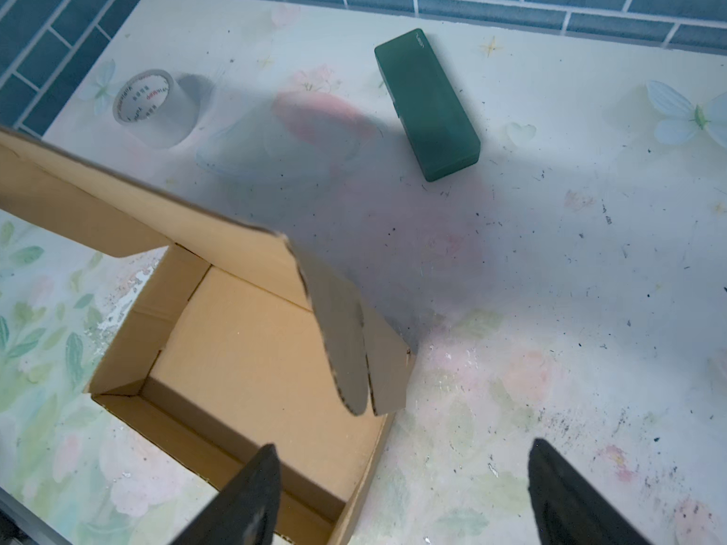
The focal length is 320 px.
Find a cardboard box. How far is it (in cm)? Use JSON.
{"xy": [252, 354], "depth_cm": 34.8}
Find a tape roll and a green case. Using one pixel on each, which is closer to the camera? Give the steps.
Tape roll: at (167, 109), depth ~ 43.0 cm
Green case: at (440, 131), depth ~ 36.9 cm
Compare the depths: 36.9 < 43.0
Closer to the camera: green case
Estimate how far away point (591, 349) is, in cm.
30.0
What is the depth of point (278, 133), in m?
0.44
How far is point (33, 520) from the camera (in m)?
0.33
